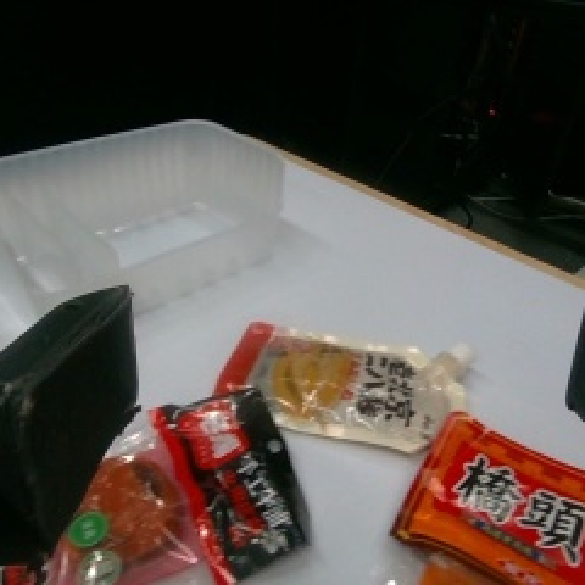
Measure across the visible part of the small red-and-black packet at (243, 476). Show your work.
Actual size ~ 5.7 cm
Opposite edges: (190, 498), (288, 459)
Size in pixels = sqrt((288 - 190)**2 + (498 - 459)**2) = 105 px
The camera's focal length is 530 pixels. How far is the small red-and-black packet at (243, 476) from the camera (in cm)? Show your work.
Distance = focal length * actual size / size in pixels = 530 * 5.7 / 105 = 28.8 cm
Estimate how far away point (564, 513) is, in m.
0.27
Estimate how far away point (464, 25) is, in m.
1.53
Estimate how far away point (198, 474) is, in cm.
28.4
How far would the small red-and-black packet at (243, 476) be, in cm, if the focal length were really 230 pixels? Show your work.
Distance = focal length * actual size / size in pixels = 230 * 5.7 / 105 = 12.5 cm
